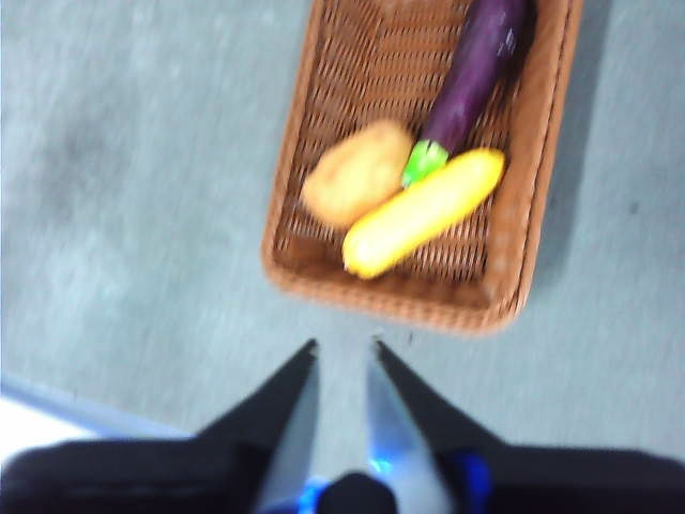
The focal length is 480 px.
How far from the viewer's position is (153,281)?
0.465 m

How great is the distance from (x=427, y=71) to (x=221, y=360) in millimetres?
304

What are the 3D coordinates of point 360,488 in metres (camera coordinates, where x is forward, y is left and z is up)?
(0.078, -0.001, -0.038)

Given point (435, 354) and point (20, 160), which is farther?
point (20, 160)

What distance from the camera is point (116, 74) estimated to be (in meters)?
0.517

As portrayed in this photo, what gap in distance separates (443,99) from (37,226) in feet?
1.484

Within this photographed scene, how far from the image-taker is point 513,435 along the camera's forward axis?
34.7 cm

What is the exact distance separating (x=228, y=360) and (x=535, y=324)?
0.846 ft

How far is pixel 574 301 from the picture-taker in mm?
346

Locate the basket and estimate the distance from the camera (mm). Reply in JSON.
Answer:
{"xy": [322, 129], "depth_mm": 387}

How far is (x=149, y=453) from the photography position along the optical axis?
5.6cm

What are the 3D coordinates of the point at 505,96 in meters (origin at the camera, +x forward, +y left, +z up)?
(0.372, -0.119, 0.122)

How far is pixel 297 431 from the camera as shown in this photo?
89 millimetres

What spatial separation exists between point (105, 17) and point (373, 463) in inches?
21.16

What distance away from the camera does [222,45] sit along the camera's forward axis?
0.476 metres

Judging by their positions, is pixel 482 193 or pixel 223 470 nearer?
pixel 223 470

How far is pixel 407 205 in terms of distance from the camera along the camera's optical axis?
33.9 centimetres

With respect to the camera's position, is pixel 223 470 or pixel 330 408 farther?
pixel 330 408
